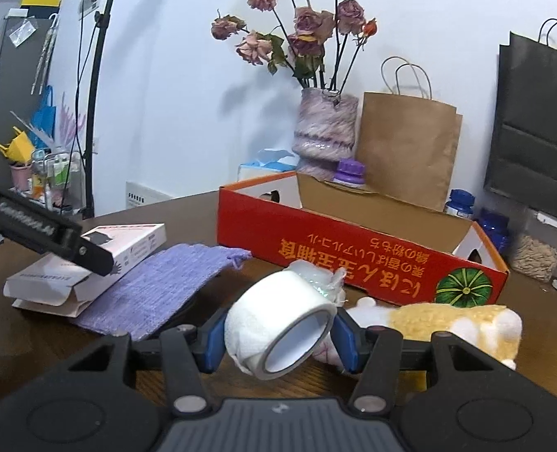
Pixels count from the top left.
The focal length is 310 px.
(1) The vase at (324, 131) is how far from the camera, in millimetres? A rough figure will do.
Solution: 583
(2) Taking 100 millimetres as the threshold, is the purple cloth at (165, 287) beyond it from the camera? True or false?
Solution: True.
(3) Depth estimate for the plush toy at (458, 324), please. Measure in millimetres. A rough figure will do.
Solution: 120
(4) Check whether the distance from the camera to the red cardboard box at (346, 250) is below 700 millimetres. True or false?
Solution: True.
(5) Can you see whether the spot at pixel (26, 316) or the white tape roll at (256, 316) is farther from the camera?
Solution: spot at pixel (26, 316)
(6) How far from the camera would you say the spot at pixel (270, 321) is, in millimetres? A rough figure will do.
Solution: 109
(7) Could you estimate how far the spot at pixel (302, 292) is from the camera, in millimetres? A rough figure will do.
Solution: 118
